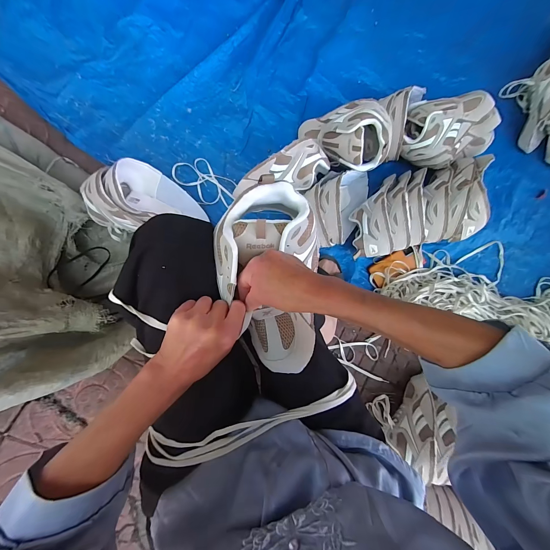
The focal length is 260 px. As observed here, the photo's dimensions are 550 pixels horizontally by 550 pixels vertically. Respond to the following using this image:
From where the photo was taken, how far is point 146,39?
0.73 m

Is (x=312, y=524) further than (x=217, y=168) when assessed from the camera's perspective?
No

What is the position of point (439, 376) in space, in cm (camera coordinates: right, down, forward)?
(16.1, 9.9, 25.8)

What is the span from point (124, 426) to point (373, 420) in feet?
1.03

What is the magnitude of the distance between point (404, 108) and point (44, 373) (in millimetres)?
929

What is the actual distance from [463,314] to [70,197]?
0.99 meters

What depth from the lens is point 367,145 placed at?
703mm

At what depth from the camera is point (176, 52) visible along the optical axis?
74.0 centimetres

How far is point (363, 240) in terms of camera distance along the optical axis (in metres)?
0.66

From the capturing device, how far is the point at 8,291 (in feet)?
1.53

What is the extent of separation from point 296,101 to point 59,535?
93.2 centimetres

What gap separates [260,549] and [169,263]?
282mm

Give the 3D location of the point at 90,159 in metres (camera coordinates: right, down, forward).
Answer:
(-0.481, -0.300, 0.690)

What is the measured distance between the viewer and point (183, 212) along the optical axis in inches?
27.80

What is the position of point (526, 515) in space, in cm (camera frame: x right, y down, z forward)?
(17.5, 16.7, 18.3)

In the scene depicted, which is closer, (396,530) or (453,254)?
(396,530)

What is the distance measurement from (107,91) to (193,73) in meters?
0.23

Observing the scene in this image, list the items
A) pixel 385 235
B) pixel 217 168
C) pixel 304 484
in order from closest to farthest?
pixel 304 484 → pixel 385 235 → pixel 217 168

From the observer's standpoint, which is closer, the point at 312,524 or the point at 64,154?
the point at 312,524

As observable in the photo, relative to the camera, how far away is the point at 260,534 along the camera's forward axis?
0.24m

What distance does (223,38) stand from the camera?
75.4cm

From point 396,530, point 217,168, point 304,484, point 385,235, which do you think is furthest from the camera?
point 217,168

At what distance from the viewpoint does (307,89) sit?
760 millimetres
